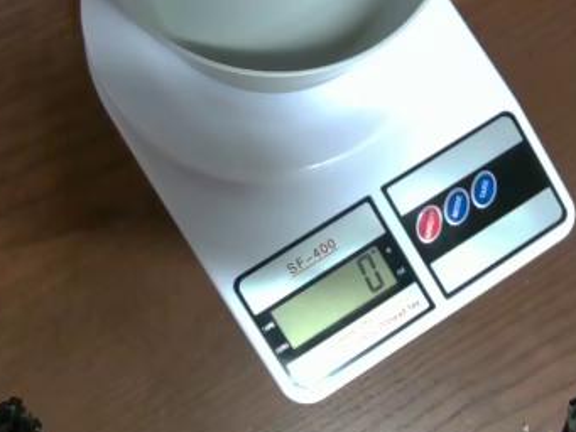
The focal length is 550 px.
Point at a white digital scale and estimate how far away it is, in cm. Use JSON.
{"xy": [364, 196], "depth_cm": 22.9}
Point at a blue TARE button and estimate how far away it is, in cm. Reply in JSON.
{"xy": [485, 186], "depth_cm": 23.6}
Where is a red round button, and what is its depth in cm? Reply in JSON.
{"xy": [428, 223], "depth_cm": 23.2}
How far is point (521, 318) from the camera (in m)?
0.249
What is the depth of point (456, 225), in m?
0.234
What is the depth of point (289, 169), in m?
0.217
